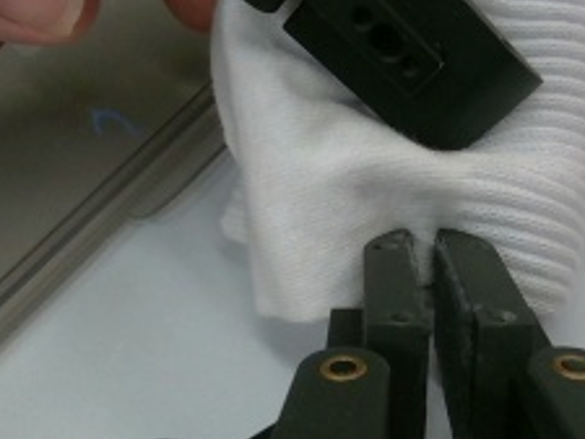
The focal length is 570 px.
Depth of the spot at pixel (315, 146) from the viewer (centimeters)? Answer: 9.1
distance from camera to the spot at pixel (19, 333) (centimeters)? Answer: 14.6
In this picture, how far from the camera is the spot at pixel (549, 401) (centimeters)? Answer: 5.8
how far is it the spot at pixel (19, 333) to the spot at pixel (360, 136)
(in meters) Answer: 0.103
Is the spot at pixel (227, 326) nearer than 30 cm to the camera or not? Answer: yes
